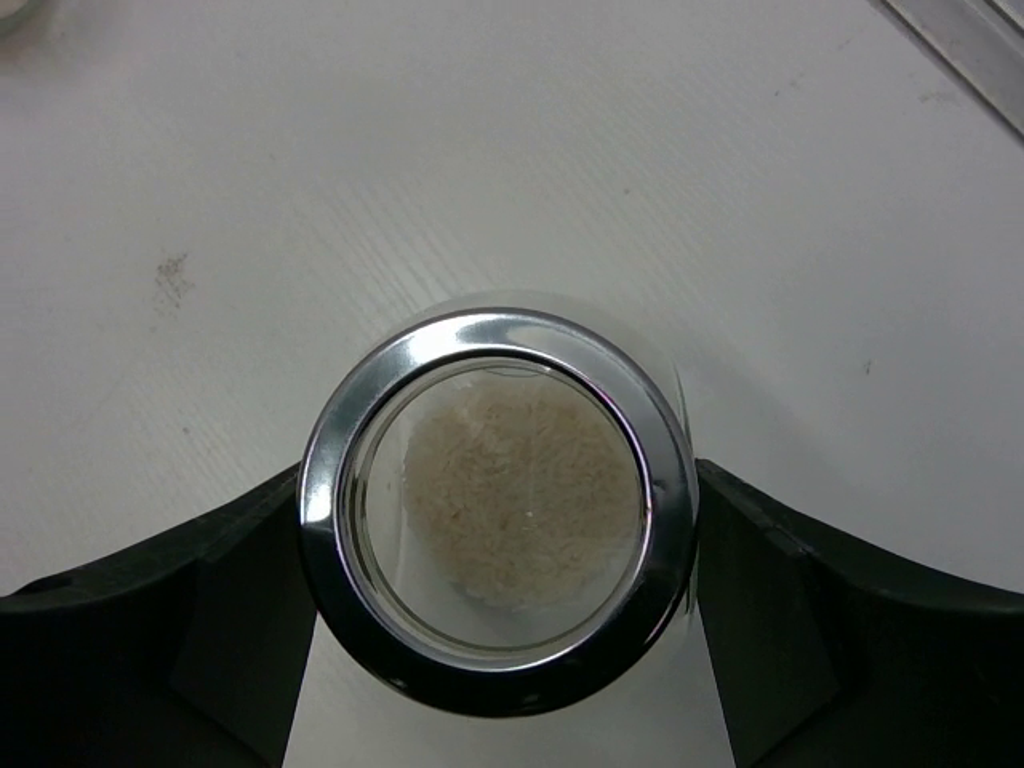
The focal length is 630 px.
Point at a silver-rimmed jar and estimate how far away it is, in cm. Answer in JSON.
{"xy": [500, 476], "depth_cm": 12.1}
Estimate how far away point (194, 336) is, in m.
0.221
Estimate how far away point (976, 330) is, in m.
0.203
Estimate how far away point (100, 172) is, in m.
0.233
